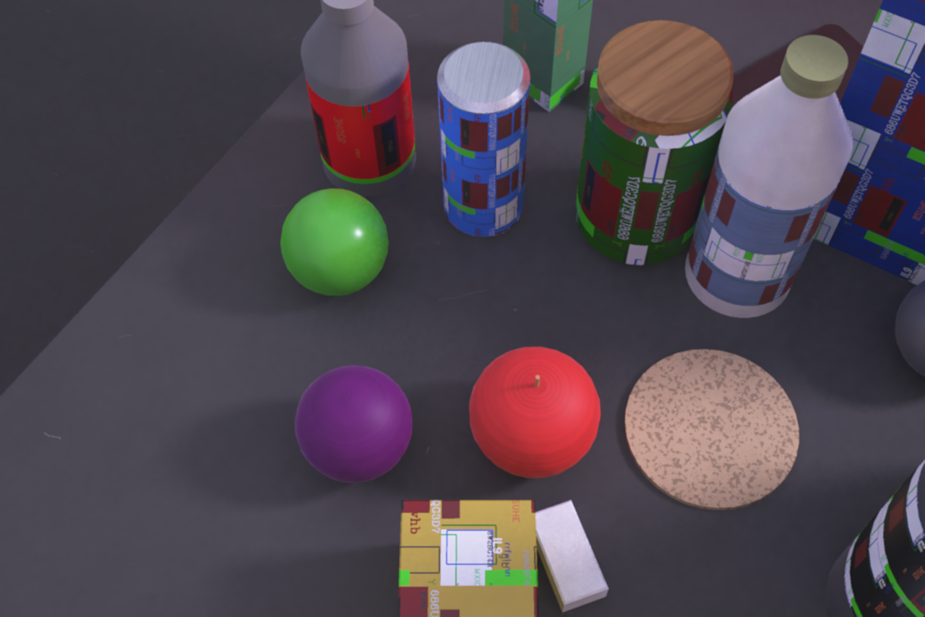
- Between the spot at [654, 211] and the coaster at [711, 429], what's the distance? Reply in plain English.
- Around 13.4 cm.
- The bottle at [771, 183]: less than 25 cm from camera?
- No.
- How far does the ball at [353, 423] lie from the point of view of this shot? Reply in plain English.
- The camera is 62.1 cm from the ball at [353, 423].
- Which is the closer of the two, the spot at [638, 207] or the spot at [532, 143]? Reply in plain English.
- The spot at [638, 207] is nearer.
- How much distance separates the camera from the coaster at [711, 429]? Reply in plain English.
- Approximately 68.0 cm.
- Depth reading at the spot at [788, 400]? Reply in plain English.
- Depth: 68.9 cm.
